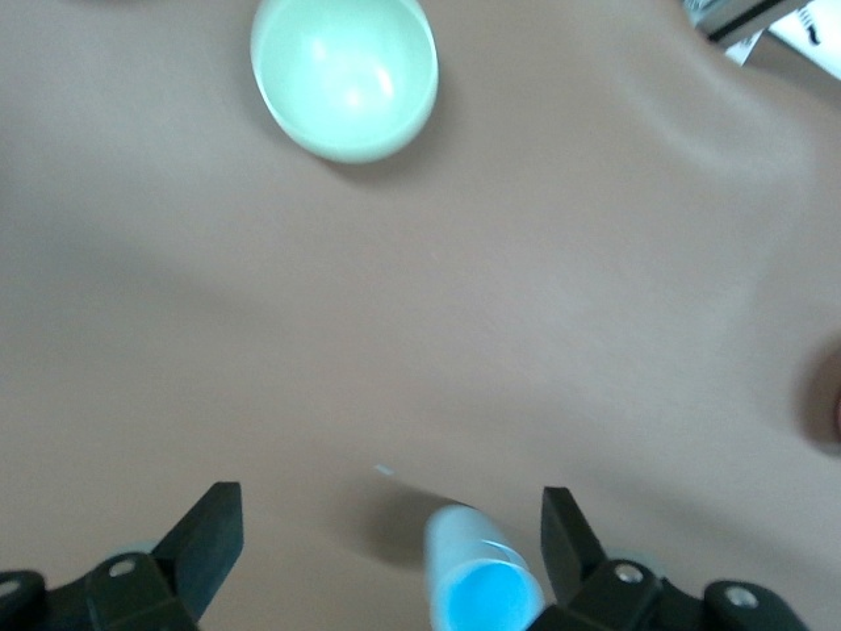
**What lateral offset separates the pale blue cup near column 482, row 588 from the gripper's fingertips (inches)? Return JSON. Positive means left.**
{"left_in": -2.2}

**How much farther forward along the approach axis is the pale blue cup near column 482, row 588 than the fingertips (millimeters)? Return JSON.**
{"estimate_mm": 219}

